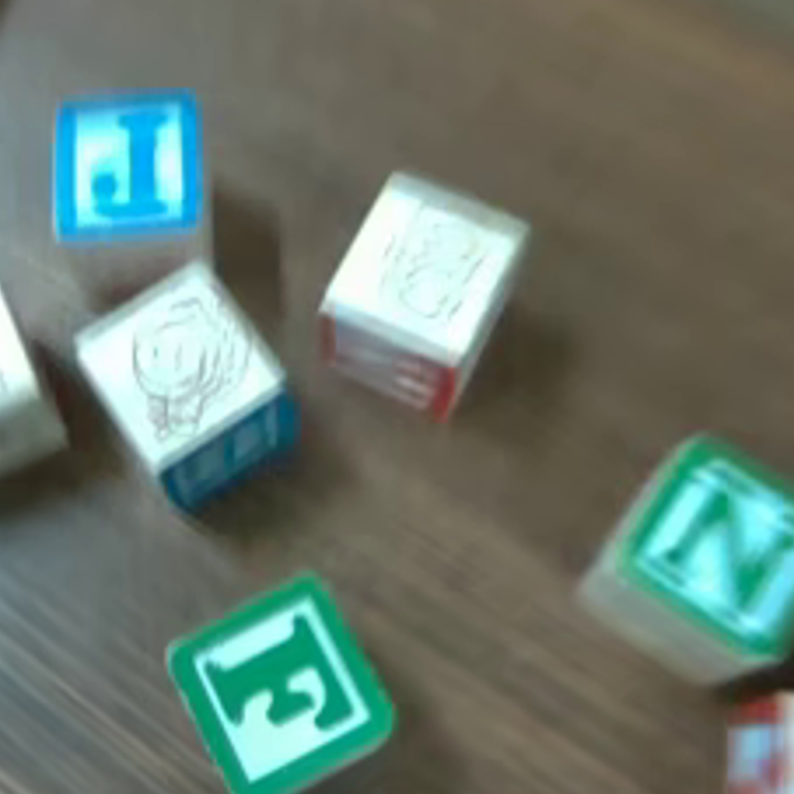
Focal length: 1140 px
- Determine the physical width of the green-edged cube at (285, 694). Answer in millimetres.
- Around 29 millimetres.
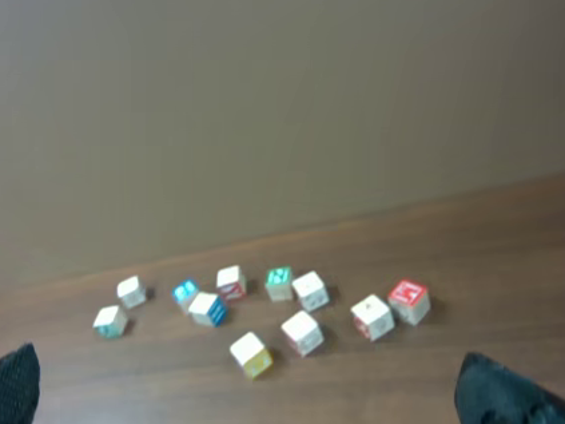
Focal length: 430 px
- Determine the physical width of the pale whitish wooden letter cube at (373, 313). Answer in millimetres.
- Around 39 millimetres.
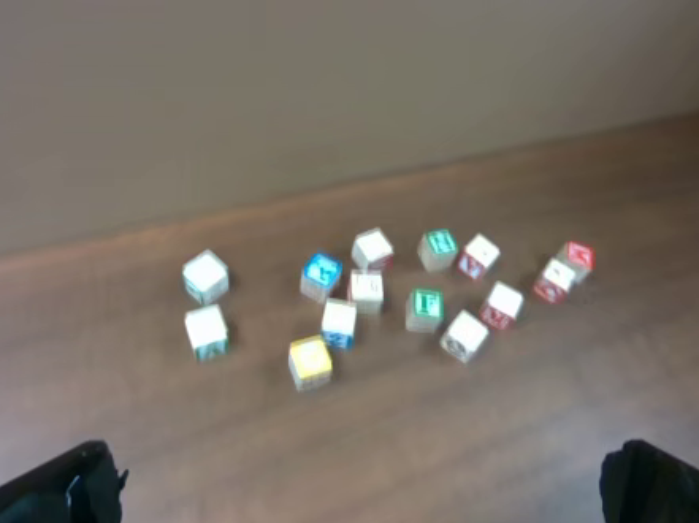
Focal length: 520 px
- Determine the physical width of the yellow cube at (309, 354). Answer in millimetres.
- Around 34 millimetres.
